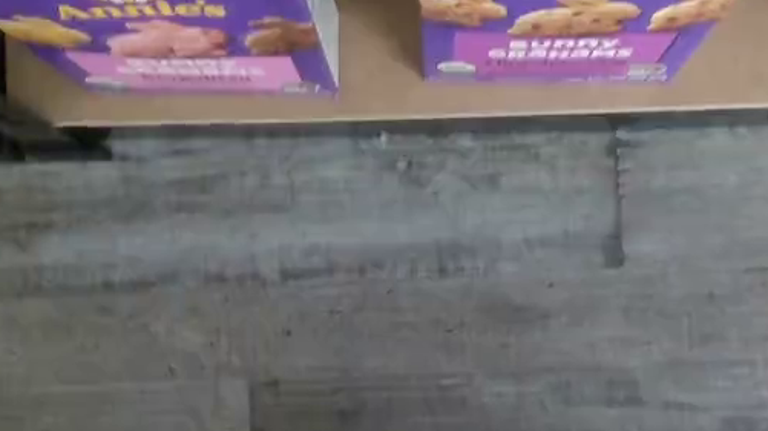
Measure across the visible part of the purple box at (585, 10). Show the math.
Physical span ≈ 13.5 cm
Edge pixels: (422, 10), (728, 10)
Apparent span = 728 − 422 = 306 px
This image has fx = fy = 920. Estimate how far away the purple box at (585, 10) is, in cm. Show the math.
Distance = focal length × physical span ÷ apparent span = 920 × 13.5 ÷ 306 = 40.6 cm
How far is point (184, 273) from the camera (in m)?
0.584
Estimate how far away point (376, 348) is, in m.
0.582
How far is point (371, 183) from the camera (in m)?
0.588
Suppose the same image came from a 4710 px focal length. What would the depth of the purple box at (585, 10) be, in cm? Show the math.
Distance = focal length × physical span ÷ apparent span = 4710 × 13.5 ÷ 306 = 207.8 cm
